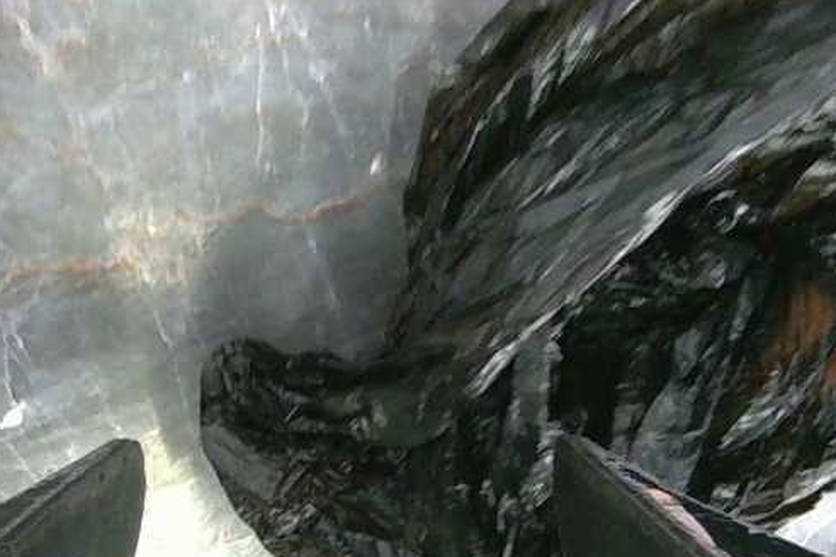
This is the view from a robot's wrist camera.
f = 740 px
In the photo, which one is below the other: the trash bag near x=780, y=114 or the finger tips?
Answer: The finger tips
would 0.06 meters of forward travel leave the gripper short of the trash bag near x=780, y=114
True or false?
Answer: False
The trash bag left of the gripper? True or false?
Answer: False
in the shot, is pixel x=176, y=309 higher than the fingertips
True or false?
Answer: True
